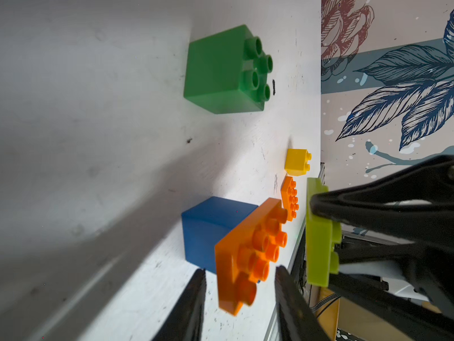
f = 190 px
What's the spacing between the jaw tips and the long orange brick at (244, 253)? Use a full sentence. Measured at the fingertips, my distance to the long orange brick at (244, 253) is 0.7 in.
